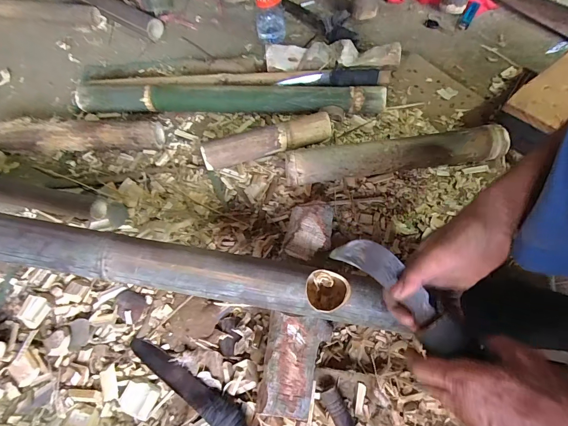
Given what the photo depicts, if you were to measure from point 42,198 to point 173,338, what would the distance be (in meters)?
0.37

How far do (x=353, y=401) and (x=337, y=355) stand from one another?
0.211ft

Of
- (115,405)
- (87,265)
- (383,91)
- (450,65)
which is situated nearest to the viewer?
(87,265)

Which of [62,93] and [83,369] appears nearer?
[83,369]

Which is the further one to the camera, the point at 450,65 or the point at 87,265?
the point at 450,65

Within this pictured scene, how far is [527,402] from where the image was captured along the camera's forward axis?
26.9 centimetres

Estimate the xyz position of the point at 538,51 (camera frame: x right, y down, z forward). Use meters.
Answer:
(0.592, -0.375, 0.763)

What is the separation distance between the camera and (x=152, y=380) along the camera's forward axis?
0.51m

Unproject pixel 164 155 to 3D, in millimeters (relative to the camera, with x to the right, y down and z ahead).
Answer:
(-250, -122, 690)

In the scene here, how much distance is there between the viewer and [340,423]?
0.46m

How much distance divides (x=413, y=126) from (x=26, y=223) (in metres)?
0.71

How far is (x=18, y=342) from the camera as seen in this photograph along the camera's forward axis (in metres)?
0.55

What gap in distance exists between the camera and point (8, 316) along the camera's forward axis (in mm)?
565

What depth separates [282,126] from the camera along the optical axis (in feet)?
2.09

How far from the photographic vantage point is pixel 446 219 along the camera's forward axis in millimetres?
599

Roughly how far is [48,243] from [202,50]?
600mm

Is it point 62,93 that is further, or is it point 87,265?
point 62,93

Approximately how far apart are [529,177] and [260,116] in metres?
0.53

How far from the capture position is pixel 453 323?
0.33 metres

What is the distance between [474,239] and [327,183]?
347mm

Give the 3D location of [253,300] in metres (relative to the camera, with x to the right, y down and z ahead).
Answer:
(-0.042, 0.120, 0.453)

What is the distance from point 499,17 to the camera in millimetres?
804

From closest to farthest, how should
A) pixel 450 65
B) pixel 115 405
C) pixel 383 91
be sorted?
pixel 115 405, pixel 383 91, pixel 450 65
